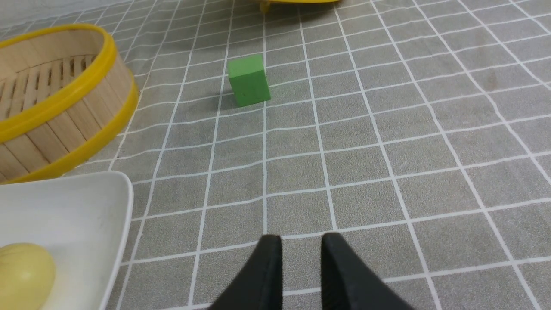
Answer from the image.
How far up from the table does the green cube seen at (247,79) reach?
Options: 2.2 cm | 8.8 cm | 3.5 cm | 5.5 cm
3.5 cm
